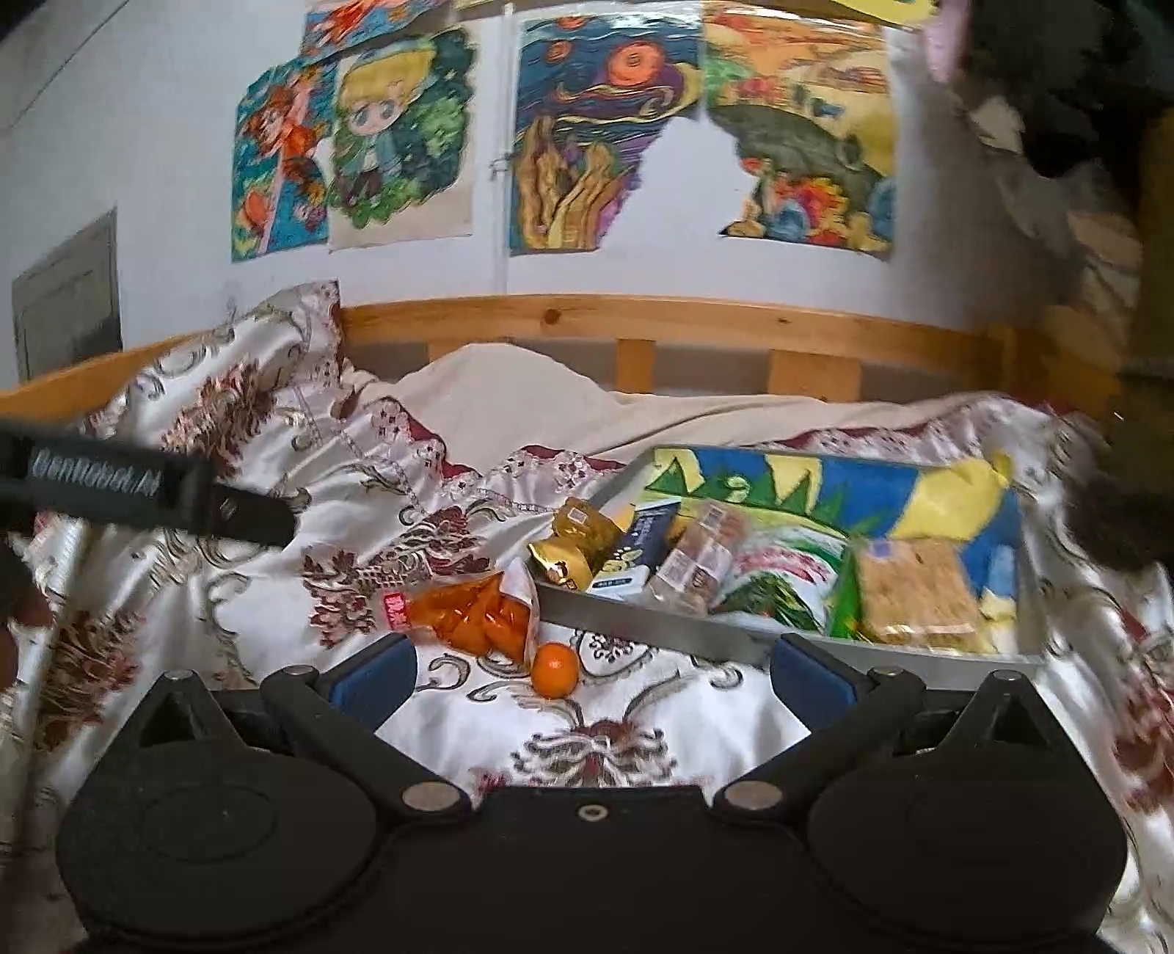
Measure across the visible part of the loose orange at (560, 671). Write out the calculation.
Physical span ≈ 2.9 cm
Opposite edges: (531, 671), (579, 671)
Span in pixels = 579 − 531 = 48 px
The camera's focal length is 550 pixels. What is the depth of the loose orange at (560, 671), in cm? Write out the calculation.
Distance from the camera = focal length × physical span / span in pixels = 550 × 2.9 / 48 = 33.2 cm
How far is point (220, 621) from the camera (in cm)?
30.7
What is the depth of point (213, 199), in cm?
74.3
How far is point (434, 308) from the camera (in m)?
0.70
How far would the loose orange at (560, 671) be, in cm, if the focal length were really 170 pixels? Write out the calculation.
Distance from the camera = focal length × physical span / span in pixels = 170 × 2.9 / 48 = 10.3 cm
